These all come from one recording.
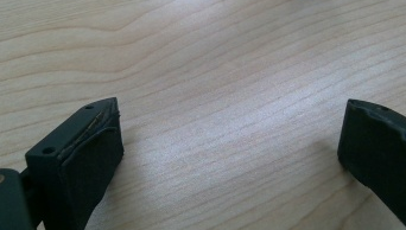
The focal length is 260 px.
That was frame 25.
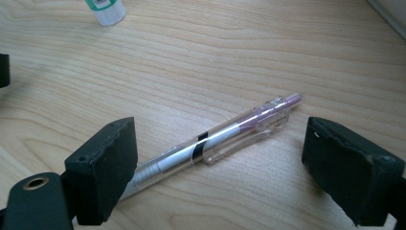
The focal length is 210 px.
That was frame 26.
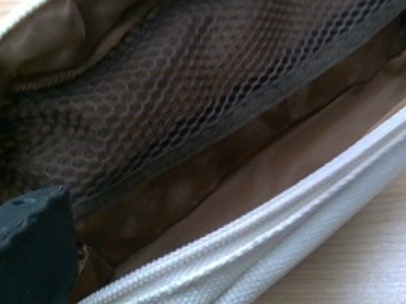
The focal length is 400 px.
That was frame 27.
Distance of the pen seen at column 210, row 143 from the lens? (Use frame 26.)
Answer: 0.105m
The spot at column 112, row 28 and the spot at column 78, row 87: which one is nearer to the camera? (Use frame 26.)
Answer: the spot at column 78, row 87
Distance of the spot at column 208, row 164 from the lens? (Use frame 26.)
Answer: 0.106m
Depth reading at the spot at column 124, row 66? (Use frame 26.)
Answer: 0.149m
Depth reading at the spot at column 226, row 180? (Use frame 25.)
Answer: 0.097m
